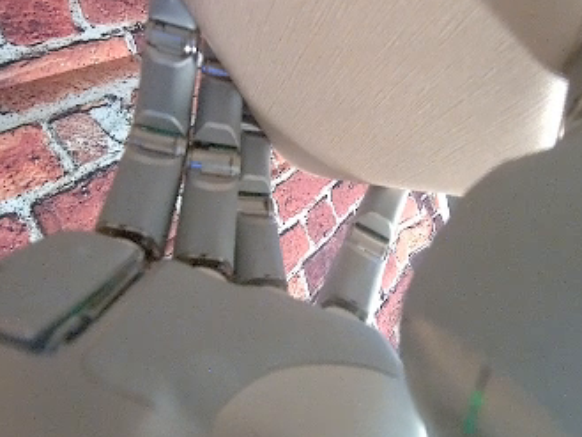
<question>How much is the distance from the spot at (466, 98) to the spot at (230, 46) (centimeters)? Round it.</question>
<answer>It's about 6 cm.</answer>
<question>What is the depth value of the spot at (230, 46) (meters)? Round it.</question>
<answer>The depth is 0.10 m.</answer>
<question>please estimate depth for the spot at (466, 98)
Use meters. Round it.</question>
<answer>Roughly 0.09 m from the viewpoint.</answer>
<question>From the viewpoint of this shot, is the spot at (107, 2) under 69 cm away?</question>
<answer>Yes</answer>
